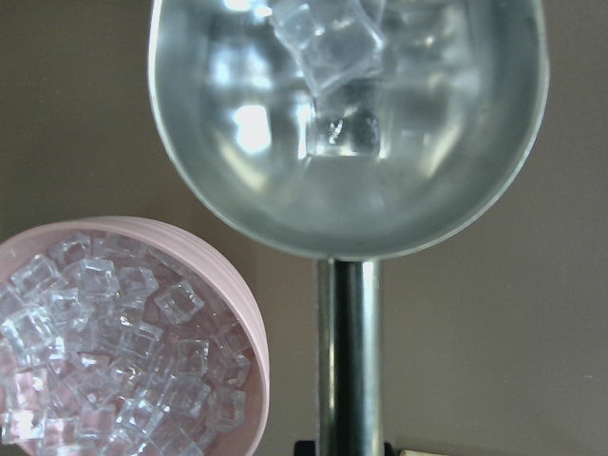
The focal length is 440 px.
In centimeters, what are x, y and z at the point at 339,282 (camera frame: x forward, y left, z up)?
(9.6, -0.8, -1.2)

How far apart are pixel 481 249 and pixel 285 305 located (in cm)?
15.2

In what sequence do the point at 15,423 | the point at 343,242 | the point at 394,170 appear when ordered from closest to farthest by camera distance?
the point at 343,242 → the point at 394,170 → the point at 15,423

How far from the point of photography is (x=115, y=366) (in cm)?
30.6

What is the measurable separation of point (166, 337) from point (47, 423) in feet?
0.311

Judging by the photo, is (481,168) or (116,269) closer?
(481,168)

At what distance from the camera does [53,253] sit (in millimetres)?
285

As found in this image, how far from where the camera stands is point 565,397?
0.339 m

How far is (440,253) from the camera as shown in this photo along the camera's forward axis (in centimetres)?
31.7

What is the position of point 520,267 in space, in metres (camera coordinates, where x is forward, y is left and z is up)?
(0.313, -0.153, -0.029)

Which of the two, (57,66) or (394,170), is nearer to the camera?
(394,170)

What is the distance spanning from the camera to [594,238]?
300 mm

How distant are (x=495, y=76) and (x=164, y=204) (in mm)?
256

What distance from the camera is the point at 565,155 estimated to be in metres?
0.286

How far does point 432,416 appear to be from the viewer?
36.1 centimetres

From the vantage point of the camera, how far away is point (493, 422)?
1.164 ft

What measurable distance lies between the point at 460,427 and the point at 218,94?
338 mm

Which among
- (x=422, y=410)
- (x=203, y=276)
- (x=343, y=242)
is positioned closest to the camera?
(x=343, y=242)

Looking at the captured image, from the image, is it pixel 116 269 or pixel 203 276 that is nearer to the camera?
pixel 203 276

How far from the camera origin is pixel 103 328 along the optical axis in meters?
0.304

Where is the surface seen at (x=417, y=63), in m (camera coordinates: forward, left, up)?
(0.141, -0.036, 0.052)

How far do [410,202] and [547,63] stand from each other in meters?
0.182

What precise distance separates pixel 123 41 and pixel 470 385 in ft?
1.187
